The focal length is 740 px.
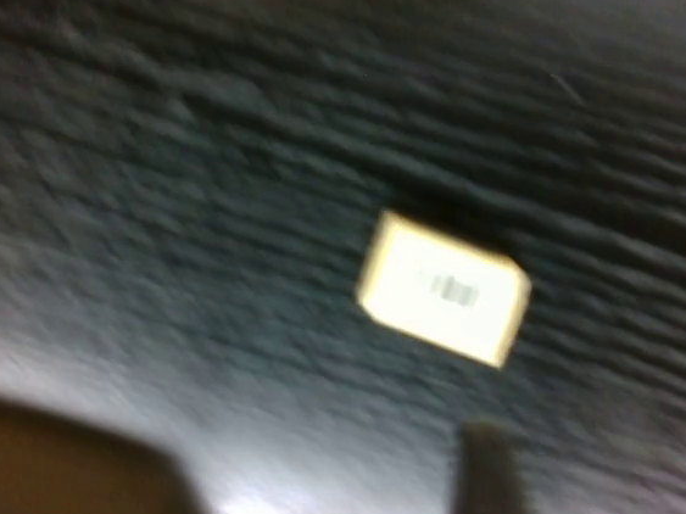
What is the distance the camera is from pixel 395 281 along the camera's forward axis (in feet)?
0.606

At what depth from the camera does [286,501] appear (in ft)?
0.687

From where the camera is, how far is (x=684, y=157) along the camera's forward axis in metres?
0.186

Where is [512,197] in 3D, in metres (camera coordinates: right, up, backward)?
(0.042, 0.015, -0.187)

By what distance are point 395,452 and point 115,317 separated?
0.086 m

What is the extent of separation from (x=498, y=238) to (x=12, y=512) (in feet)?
0.518

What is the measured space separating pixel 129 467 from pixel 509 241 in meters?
0.123

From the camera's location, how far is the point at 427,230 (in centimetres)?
18.6

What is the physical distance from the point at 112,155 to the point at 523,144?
104 mm

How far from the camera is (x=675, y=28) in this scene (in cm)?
17.8

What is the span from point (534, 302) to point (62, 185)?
0.413ft

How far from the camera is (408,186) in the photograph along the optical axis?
0.189 meters

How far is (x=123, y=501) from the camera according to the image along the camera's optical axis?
21.1 centimetres

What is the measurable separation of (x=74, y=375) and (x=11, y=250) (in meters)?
0.038

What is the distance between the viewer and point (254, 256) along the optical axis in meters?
0.193

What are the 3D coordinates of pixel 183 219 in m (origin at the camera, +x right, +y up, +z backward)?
(-0.042, 0.010, -0.193)

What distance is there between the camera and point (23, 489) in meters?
0.210

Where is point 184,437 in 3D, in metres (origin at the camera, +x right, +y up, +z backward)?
(-0.045, -0.051, -0.207)
